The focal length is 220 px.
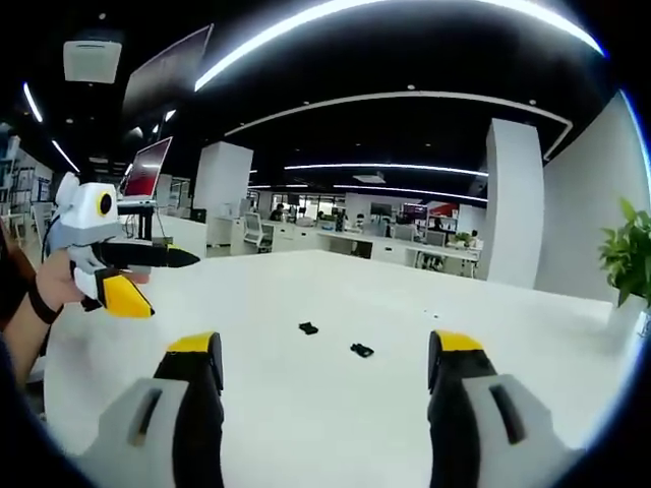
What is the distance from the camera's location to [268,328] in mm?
297

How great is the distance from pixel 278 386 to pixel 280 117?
3.98 meters

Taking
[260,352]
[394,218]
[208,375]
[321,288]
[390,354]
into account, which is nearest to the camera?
[208,375]

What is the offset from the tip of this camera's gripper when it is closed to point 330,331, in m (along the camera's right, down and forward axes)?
(-0.003, 0.083, 0.186)

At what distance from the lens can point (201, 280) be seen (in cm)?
45.0

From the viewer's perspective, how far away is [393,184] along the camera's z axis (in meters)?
4.57

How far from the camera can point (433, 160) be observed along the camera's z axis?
374.6 centimetres

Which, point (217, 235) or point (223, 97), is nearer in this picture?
point (223, 97)

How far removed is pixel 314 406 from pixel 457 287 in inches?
26.16

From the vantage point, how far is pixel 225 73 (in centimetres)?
196.6

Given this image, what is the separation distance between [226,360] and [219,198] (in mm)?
4811

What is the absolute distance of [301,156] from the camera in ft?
15.11

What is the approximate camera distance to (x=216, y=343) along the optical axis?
0.310 feet

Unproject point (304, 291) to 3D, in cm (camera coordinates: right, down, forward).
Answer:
(-4.7, 11.2, 48.7)

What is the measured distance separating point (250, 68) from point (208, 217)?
3.23 meters

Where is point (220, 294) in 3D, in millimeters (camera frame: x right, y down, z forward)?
(-213, 105, 393)

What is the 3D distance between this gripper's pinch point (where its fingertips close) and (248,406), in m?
0.12

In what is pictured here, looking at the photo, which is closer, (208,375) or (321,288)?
(208,375)

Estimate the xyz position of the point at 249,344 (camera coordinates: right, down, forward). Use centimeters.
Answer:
(-9.9, 13.3, 24.8)

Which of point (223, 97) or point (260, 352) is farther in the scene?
point (223, 97)

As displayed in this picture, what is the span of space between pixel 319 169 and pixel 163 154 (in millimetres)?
4184

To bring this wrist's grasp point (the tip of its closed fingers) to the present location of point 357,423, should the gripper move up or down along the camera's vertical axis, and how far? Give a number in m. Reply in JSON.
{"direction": "down", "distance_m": 0.105}

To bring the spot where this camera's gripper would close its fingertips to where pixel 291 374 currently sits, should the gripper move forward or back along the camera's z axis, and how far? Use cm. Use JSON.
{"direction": "forward", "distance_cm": 7.5}

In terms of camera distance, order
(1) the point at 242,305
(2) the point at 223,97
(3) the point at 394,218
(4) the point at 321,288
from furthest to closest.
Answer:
(3) the point at 394,218 → (2) the point at 223,97 → (4) the point at 321,288 → (1) the point at 242,305

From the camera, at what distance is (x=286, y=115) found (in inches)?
126.30

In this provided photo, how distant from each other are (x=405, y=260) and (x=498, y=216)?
1.14 metres

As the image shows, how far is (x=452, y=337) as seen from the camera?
0.09 m
